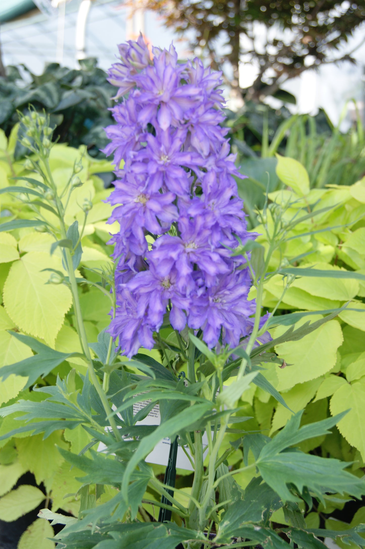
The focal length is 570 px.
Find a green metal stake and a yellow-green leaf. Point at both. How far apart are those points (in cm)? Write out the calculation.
Green metal stake: at (169, 481), depth ≈ 57.3 cm
Yellow-green leaf: at (36, 296), depth ≈ 72.5 cm
Offset in the image plane ≈ 24.9 cm
Depth offset = 72.5 − 57.3 = 15.2 cm
Straight-line distance = √(offset in the image plane² + depth offset²) = √(24.9² + 15.2²) = 29.2 cm
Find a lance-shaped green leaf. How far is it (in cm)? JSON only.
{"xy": [161, 435], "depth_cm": 40.0}
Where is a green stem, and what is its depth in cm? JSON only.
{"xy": [78, 309], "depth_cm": 47.6}
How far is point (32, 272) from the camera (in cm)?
74.9
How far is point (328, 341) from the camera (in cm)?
68.4
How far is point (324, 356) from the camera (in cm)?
67.0
